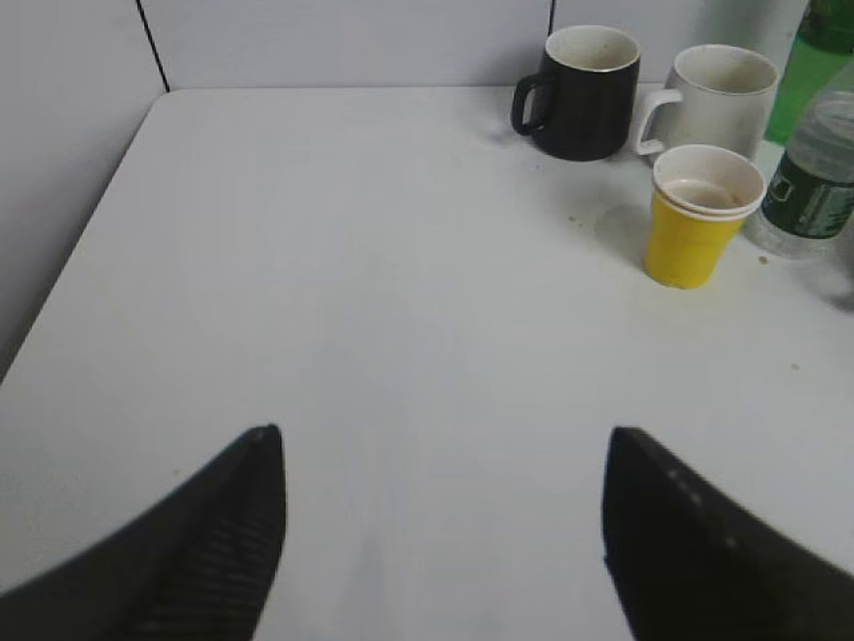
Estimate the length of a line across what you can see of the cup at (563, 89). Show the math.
True span ≈ 10.0 cm
Endpoints: (519, 82), (633, 100)
Span in the image = √((633 - 519)² + (100 - 82)²) = 115 px
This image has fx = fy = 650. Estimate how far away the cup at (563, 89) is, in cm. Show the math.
Depth = focal length · true span / span in the image = 650 · 10.0 / 115 = 56.5 cm
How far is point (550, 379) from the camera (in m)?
0.420
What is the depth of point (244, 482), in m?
0.099
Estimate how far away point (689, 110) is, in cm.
52.9
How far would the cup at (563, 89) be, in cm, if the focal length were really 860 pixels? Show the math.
Depth = focal length · true span / span in the image = 860 · 10.0 / 115 = 74.8 cm
